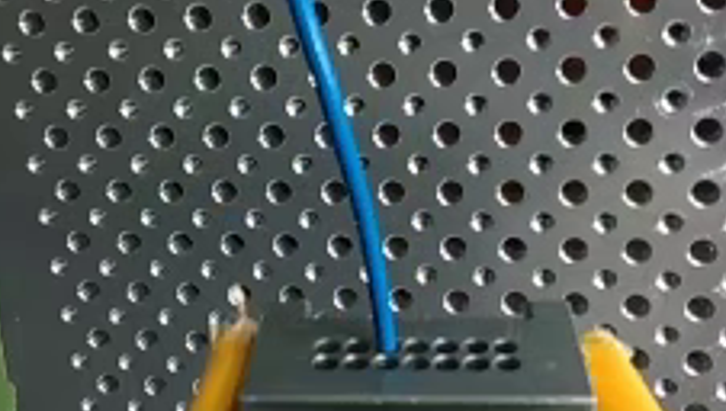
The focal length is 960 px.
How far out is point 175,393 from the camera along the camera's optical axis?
377 millimetres

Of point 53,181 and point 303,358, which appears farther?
point 53,181

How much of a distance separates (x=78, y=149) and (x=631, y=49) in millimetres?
193

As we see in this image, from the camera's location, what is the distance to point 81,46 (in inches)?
13.13

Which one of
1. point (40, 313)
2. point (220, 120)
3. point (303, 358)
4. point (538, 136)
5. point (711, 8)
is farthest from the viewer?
point (40, 313)

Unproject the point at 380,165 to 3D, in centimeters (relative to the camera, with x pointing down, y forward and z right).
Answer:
(-1.3, 32.3, 0.6)

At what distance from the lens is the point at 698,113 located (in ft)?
0.96

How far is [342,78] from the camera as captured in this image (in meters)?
0.32

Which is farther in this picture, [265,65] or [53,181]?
[53,181]

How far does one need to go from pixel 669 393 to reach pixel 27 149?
0.797ft

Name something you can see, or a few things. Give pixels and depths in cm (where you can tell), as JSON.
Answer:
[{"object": "grey connector", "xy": [425, 409], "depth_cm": 10.6}, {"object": "blue cable", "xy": [332, 88]}]

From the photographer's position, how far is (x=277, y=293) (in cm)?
35.1

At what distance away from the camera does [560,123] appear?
303 millimetres

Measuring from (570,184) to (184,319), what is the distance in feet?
0.50

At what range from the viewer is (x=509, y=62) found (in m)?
0.30

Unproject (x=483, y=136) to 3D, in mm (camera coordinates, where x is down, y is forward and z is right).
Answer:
(-22, 311, 39)

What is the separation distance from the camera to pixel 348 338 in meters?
0.12

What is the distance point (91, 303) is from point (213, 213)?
0.07 metres
